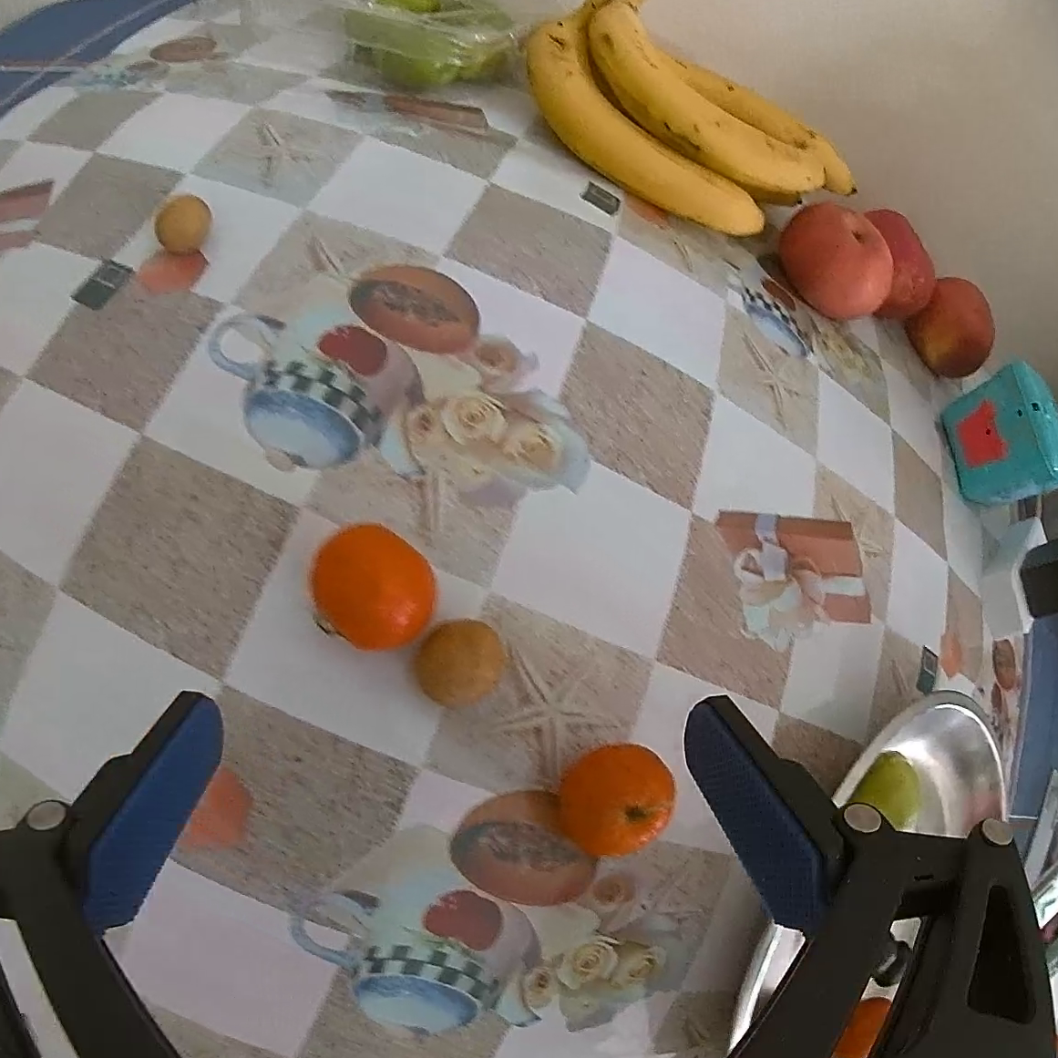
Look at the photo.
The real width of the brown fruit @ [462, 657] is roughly 2.6 cm.
